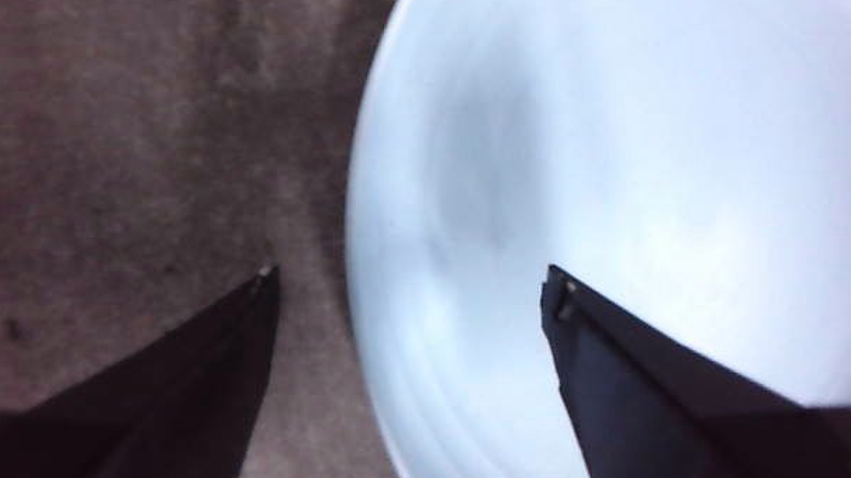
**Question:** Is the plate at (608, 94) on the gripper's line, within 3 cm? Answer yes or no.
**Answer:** No

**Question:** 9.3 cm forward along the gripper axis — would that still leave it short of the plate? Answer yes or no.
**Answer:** No

